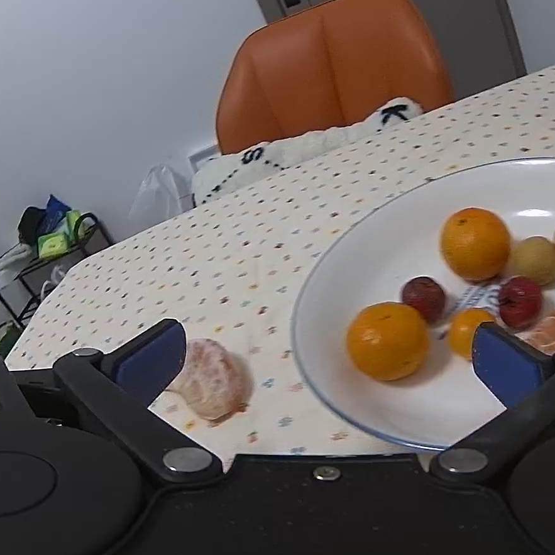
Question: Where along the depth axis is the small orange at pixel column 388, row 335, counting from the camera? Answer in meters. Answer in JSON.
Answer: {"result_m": 0.212}

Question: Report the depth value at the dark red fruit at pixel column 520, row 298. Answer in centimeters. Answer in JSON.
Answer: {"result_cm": 21.0}

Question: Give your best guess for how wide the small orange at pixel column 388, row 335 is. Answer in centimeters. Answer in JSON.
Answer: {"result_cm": 3.9}

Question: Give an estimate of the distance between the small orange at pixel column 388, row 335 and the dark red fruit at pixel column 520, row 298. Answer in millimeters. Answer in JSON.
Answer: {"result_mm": 67}

